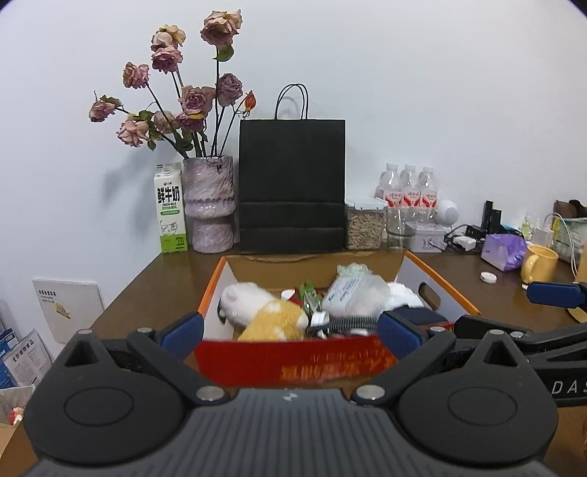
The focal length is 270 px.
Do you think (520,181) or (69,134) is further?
(520,181)

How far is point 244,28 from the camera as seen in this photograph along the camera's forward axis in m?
0.596

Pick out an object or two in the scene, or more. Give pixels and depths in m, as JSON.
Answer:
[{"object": "black paper bag", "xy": [292, 187], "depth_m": 0.644}, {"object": "brown worktop", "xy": [154, 290], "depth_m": 0.487}, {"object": "cardboard box", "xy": [290, 358], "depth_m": 0.254}]

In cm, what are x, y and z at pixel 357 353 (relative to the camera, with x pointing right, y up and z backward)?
(6.7, -11.0, -25.9)

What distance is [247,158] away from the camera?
62.0 centimetres

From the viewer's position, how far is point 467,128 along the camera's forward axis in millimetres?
703

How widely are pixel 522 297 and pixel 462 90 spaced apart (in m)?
0.669

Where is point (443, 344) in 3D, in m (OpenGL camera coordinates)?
(0.054, -0.035, -0.081)

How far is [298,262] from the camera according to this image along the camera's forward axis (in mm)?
471

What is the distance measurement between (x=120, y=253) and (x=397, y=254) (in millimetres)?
827

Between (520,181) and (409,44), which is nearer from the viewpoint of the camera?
(409,44)

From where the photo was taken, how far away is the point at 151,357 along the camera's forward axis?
2.88 inches

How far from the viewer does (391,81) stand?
0.660 meters

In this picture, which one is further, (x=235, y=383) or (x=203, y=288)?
(x=203, y=288)

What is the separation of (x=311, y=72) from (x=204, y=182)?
42.2 cm

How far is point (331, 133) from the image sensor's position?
1.979 ft

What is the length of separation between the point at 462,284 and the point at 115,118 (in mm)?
1035

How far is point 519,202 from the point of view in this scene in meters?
0.787
